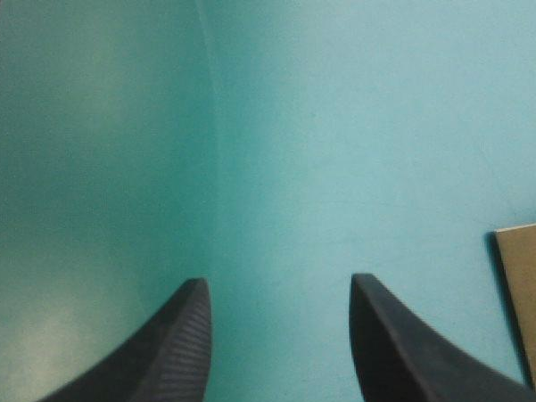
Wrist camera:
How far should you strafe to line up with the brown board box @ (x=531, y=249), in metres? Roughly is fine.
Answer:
Right 0.18 m.
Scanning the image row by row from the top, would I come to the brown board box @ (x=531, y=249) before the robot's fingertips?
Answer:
Yes.
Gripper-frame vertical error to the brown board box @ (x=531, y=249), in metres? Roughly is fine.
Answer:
Down 0.08 m.
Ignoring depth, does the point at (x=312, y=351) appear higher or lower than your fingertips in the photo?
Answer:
Lower.
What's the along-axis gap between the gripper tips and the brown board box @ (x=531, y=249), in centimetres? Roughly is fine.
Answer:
18 cm.
